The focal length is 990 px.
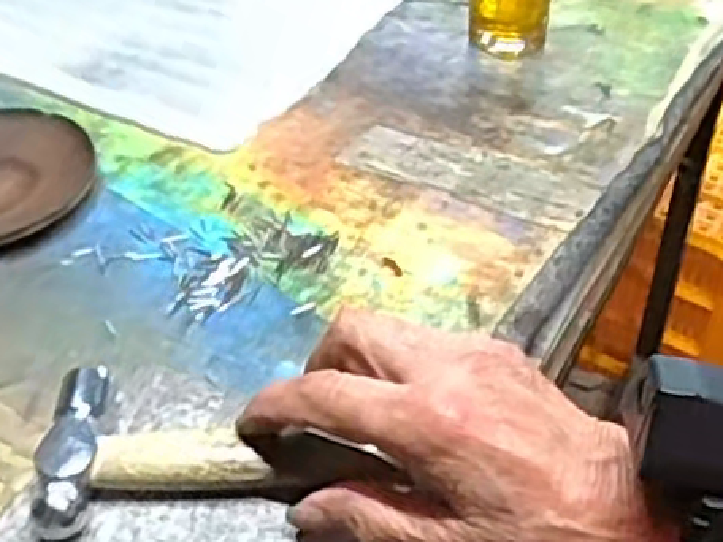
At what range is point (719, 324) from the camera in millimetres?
1051

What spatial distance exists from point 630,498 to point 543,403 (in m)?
0.040

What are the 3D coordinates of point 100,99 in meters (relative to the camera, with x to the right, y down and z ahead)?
(-0.161, -0.109, 0.638)

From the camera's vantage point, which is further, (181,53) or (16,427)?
(181,53)

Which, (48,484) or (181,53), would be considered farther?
(181,53)

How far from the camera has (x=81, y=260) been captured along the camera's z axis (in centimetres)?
53.6

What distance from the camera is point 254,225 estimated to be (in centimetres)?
55.1

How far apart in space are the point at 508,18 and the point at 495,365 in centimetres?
42.2

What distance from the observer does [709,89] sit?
0.629 metres

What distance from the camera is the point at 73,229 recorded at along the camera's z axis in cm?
56.0

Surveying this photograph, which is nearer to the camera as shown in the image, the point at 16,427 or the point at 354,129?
the point at 16,427

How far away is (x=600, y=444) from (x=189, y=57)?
44.5 cm

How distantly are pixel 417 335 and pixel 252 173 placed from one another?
10.78 inches

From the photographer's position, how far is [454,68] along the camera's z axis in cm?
66.3

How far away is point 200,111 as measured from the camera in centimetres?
63.8

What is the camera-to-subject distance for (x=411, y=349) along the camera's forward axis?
0.329 metres

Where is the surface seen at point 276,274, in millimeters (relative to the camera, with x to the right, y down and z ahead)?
(-42, 2, 524)

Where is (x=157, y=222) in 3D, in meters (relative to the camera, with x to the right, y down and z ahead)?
(-0.109, -0.027, 0.556)

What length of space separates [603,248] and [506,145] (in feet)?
0.341

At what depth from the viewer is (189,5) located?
2.401 ft

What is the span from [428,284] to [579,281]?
3.07 inches

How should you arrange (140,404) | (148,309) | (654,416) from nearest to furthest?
1. (654,416)
2. (140,404)
3. (148,309)

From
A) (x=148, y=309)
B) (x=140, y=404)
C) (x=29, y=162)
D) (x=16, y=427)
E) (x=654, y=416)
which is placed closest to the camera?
(x=654, y=416)
